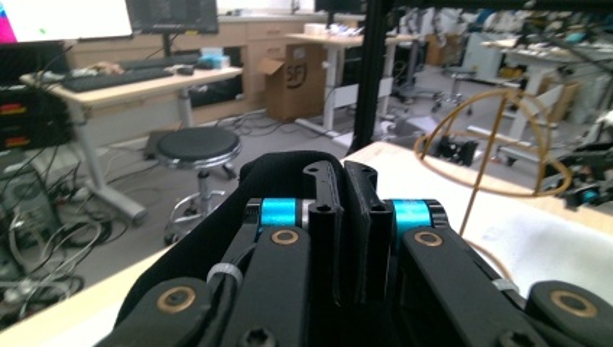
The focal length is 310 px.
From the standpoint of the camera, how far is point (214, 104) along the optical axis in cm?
272.5

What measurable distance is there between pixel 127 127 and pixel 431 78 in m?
4.188

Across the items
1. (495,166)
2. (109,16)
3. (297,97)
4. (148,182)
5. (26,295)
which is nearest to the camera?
(26,295)

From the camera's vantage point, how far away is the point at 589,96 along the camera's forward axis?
3017mm

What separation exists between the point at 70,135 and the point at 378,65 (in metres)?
2.190

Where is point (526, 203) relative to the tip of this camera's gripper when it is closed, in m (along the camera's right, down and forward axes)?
(0.419, 0.051, 0.493)

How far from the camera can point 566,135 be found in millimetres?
2826

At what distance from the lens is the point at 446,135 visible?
205.7cm

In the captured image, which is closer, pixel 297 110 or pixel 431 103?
pixel 297 110

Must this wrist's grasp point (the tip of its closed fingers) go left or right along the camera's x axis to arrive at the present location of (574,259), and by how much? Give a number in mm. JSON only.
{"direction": "right", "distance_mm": 398}

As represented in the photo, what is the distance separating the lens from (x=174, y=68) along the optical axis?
1.573 m

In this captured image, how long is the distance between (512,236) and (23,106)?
2.719 meters

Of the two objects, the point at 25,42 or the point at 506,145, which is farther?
the point at 506,145

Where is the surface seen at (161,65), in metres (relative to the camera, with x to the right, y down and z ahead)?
(-0.754, -0.558, 1.617)

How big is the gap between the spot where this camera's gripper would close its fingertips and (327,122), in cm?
244.4

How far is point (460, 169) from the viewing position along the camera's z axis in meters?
0.729

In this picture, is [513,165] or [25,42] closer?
[25,42]

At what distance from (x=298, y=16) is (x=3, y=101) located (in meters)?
2.337

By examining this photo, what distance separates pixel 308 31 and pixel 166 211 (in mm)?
1802

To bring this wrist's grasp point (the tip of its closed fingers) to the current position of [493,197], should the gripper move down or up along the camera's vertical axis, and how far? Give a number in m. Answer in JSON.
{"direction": "down", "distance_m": 0.040}

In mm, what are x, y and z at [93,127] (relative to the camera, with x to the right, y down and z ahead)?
(-1058, -225, 1543)

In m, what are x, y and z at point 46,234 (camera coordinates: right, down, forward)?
(-1.089, 0.258, 1.305)

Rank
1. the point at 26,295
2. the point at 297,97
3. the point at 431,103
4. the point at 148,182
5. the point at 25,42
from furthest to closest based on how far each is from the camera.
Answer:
the point at 431,103 > the point at 297,97 > the point at 148,182 > the point at 25,42 > the point at 26,295

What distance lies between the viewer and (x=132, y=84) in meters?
1.323

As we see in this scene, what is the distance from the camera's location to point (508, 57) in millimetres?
1438

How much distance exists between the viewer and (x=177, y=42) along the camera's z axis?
2346mm

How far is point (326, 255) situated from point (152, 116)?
6.289 ft
